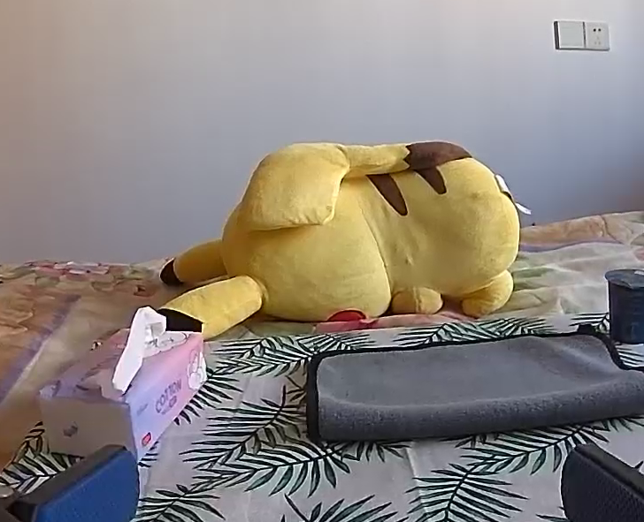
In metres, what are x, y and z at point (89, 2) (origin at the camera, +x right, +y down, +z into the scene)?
(-0.672, -0.750, 1.713)

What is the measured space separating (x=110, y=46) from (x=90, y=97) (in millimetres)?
158

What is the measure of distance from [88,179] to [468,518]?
170.8 centimetres

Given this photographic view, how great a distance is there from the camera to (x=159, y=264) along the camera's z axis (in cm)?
113.1

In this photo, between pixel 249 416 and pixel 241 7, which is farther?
pixel 241 7

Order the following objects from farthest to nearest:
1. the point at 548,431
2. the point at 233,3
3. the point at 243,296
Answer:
1. the point at 233,3
2. the point at 243,296
3. the point at 548,431

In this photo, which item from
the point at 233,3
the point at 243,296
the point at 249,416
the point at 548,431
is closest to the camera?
the point at 548,431

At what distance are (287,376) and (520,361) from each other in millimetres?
222

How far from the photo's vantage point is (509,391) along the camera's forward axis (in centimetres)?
53.0

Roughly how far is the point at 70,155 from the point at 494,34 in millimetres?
1267

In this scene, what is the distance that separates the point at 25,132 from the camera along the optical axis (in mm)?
1811

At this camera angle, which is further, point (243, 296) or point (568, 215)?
point (568, 215)

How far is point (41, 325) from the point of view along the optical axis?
797mm

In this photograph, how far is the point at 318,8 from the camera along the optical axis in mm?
1726

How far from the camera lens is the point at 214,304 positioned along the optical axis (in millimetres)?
753

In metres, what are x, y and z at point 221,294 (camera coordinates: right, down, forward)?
(-0.118, 0.039, 0.767)

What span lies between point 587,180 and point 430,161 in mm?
1185

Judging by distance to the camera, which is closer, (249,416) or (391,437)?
(391,437)

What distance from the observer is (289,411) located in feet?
1.829

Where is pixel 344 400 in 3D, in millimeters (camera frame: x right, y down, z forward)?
(18, 116, 539)

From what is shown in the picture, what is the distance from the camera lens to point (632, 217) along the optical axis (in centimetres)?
111.1

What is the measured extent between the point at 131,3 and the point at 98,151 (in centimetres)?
43.8

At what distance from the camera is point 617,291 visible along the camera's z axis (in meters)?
0.633
